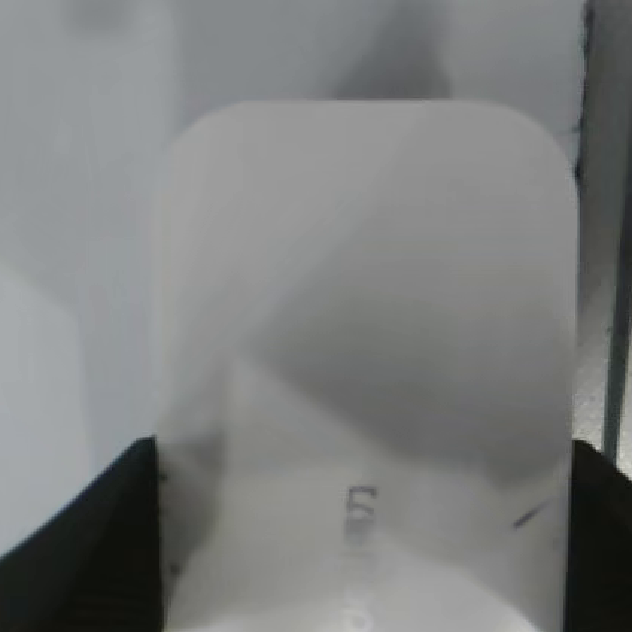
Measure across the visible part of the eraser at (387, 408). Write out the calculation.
Real size ≈ 5.7 cm
Opposite edges: (163, 408), (571, 408)
Size in the image = 571 − 163 = 408 px
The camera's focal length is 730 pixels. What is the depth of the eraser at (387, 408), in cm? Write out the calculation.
Distance from the camera = focal length × real size ÷ size in the image = 730 × 5.7 ÷ 408 = 10.2 cm
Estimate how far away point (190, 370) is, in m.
0.103
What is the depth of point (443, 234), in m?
0.100
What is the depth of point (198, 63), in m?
0.141
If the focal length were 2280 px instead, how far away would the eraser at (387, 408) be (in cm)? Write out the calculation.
Distance from the camera = focal length × real size ÷ size in the image = 2280 × 5.7 ÷ 408 = 31.9 cm
